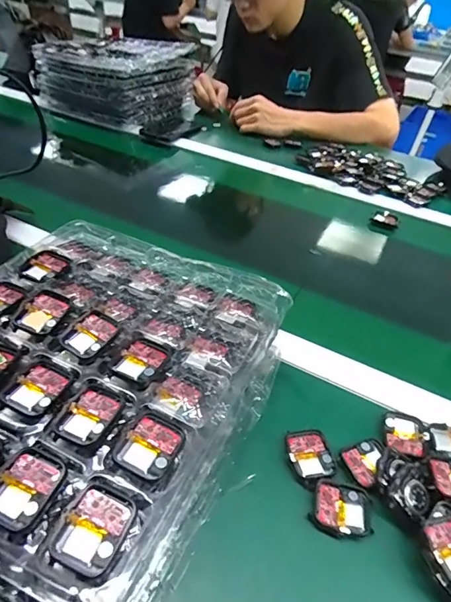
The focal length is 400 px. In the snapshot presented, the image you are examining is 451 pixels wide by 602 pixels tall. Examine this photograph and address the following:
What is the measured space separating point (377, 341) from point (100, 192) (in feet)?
2.778

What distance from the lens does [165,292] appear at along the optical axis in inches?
15.49

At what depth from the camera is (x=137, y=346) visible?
12.84 inches

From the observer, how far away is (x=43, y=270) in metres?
0.390

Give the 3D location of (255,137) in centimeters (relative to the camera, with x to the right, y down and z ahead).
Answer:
(7.4, -40.3, 99.4)

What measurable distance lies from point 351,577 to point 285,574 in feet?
0.156

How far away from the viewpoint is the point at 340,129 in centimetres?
100.0

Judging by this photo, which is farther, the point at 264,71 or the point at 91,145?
the point at 264,71

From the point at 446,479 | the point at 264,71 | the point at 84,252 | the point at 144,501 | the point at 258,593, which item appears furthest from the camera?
the point at 264,71

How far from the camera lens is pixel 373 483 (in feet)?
1.080

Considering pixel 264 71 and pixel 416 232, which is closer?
pixel 416 232

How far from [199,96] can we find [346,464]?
953mm

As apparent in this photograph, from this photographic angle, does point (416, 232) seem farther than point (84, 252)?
Yes

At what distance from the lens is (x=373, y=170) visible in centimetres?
81.9

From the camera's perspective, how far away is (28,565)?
22.4 cm

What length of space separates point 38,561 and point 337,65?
120.3 centimetres

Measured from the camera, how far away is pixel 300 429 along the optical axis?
1.190ft

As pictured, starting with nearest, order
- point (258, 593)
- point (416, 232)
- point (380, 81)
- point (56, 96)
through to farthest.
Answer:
point (258, 593), point (416, 232), point (56, 96), point (380, 81)

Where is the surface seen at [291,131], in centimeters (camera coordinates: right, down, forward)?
(15.8, -40.7, 96.8)

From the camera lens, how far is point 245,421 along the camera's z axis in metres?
0.346

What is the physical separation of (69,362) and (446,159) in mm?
818

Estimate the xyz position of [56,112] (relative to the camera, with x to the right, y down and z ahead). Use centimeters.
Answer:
(-36.6, -40.9, 87.3)

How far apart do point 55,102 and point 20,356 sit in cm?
75.0
